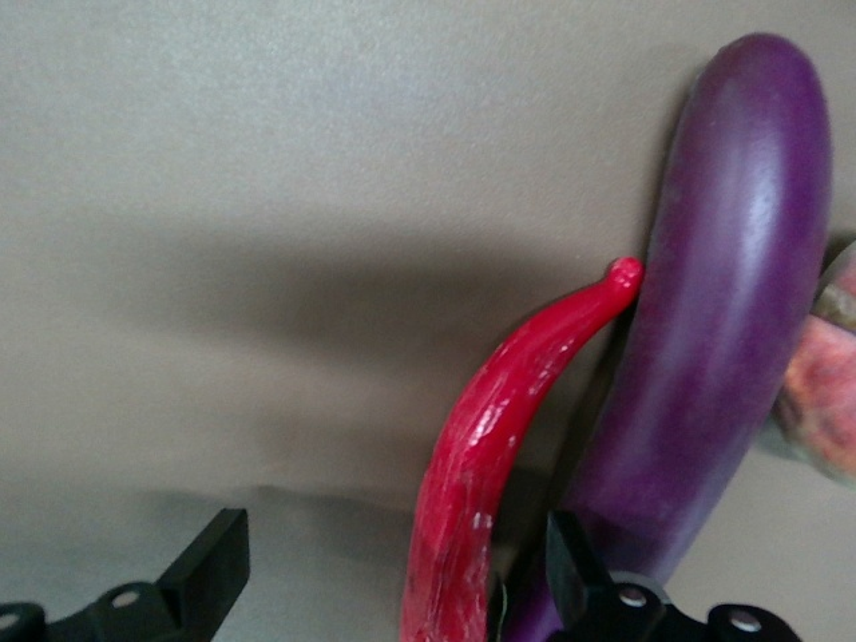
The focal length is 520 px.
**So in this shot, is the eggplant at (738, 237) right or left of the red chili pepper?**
right

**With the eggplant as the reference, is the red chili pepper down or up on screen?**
down

